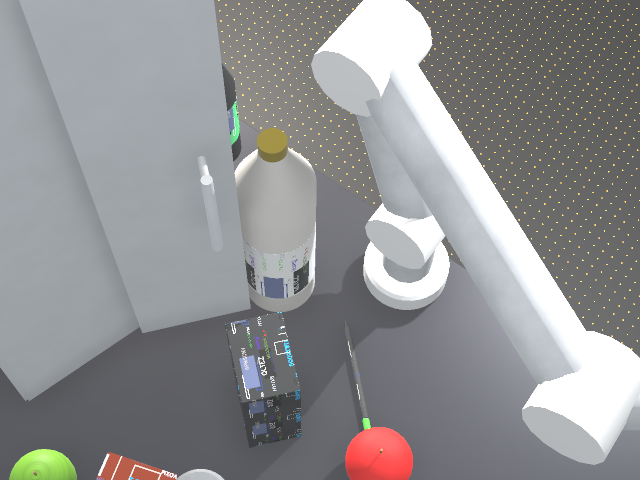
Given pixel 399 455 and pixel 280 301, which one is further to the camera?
pixel 280 301

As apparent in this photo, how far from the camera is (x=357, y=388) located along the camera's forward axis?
117.8 centimetres

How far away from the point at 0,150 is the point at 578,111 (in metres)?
1.630

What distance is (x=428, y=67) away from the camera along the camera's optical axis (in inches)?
88.72

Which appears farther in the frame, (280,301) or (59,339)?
(280,301)

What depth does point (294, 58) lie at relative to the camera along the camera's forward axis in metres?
2.261

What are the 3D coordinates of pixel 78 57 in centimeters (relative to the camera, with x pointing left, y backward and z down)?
(18.3, -75.8, -13.8)

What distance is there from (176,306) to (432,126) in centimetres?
42.2

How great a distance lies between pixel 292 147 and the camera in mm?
2148

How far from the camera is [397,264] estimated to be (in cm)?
118.1

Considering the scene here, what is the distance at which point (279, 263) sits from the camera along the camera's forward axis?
3.657ft

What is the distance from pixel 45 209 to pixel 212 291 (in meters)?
0.292

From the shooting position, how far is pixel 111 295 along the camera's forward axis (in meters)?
1.115

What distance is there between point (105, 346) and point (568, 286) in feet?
3.607

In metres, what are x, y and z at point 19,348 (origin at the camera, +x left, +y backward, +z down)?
(0.320, -1.068, 0.116)

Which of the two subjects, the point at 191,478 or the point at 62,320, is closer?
the point at 191,478

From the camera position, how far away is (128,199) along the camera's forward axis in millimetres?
947

